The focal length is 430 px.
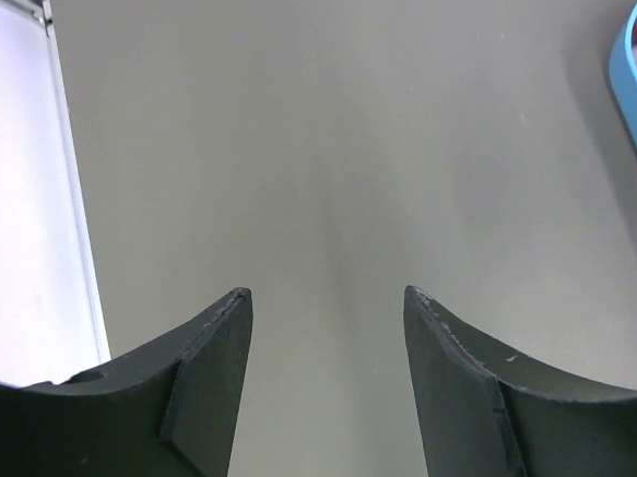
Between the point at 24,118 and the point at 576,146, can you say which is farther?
the point at 24,118

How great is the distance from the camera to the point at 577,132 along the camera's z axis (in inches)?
10.31

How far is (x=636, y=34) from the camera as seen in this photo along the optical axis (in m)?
0.24

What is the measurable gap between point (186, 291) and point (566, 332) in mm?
287

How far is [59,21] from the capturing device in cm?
43.0

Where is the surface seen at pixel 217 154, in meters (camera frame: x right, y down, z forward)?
(-0.083, -0.070, 0.356)

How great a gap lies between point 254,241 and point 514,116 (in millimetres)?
208

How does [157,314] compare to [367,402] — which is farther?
[157,314]

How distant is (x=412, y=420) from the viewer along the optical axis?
0.29m

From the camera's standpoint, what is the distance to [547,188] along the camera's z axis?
0.27 metres

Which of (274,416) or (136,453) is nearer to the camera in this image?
(136,453)

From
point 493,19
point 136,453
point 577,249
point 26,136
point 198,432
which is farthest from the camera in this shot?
point 26,136

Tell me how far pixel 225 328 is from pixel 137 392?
0.164 feet

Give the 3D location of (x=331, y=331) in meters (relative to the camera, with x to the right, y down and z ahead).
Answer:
(0.010, 0.069, 0.317)

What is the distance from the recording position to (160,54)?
38.2 centimetres

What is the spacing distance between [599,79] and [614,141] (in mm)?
40

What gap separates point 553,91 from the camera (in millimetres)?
267

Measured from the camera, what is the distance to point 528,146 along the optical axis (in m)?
0.27

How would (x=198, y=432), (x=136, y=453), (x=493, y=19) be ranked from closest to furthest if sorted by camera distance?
(x=136, y=453)
(x=198, y=432)
(x=493, y=19)

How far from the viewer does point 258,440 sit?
33.7cm

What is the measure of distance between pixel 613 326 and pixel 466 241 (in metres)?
0.10

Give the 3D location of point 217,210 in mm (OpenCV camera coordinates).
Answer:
(-83, -23, 355)

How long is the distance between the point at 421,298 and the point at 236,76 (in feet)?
0.94
